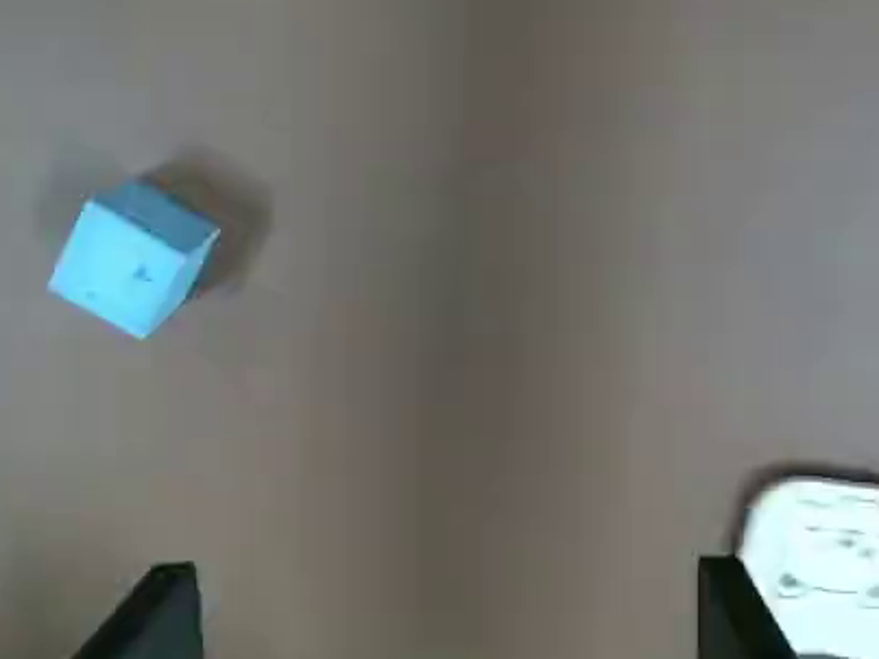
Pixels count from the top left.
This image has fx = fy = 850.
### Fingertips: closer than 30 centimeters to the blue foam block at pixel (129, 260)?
Nope

